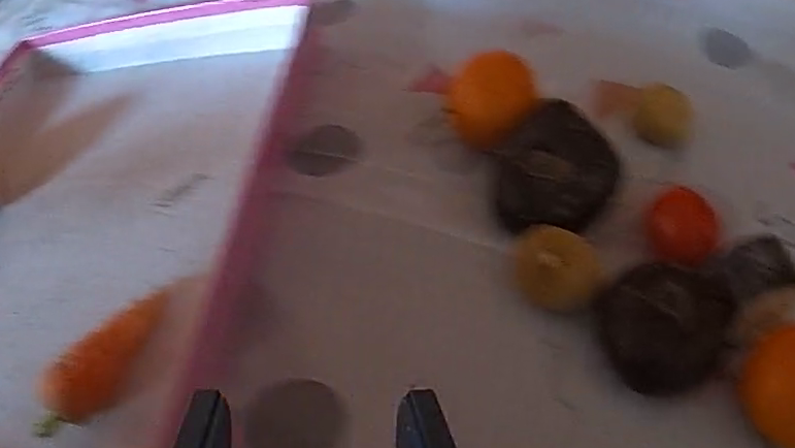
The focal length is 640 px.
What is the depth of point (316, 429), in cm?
18.5
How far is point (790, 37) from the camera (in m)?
0.257
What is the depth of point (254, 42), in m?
0.320
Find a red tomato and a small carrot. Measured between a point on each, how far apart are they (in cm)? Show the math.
Red tomato: at (684, 228), depth ≈ 18.6 cm
Small carrot: at (81, 382), depth ≈ 18.9 cm
Difference in the image plane ≈ 20.4 cm
Depth difference = 18.9 - 18.6 = 0.3 cm
Distance = √(difference in the image plane² + depth difference²) = √(20.4² + 0.3²) = 20.4 cm
